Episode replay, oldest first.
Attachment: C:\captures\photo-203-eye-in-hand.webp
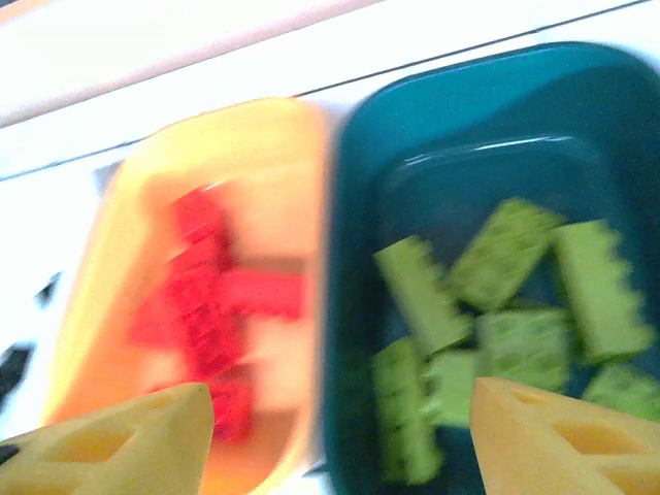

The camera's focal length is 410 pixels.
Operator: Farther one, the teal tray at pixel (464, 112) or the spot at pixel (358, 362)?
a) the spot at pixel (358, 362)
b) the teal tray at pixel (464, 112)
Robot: b
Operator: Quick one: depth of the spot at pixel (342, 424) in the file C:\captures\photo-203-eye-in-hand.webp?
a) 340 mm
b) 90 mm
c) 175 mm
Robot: c
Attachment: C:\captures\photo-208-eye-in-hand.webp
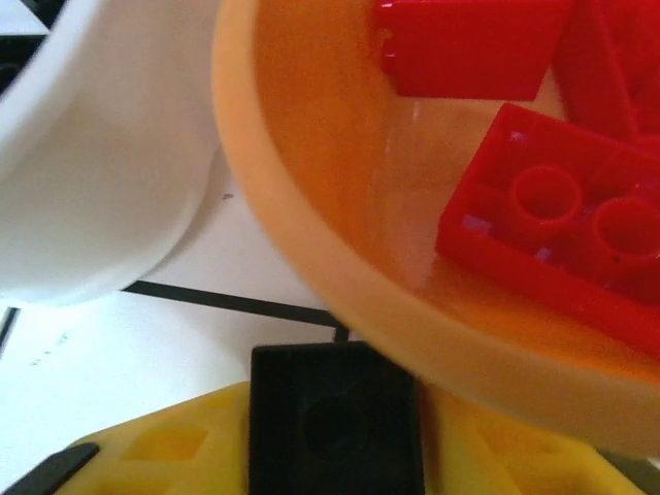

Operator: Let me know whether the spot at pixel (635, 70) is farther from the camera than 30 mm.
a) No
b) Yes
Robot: b
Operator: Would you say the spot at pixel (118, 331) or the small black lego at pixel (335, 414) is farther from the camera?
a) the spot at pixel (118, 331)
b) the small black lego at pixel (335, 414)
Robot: a
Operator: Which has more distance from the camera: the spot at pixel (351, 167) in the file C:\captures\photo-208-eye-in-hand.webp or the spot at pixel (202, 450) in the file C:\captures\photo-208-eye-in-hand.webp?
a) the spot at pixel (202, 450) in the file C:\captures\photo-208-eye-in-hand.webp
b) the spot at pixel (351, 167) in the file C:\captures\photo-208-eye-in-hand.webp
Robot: b
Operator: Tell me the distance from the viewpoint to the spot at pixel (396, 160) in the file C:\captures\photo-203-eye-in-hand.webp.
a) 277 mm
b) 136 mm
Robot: a
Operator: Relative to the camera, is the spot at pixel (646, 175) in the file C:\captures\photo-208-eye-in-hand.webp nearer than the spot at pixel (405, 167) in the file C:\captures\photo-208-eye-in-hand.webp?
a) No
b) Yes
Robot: b
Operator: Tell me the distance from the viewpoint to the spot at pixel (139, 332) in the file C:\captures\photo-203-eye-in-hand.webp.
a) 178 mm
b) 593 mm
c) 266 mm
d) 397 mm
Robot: c
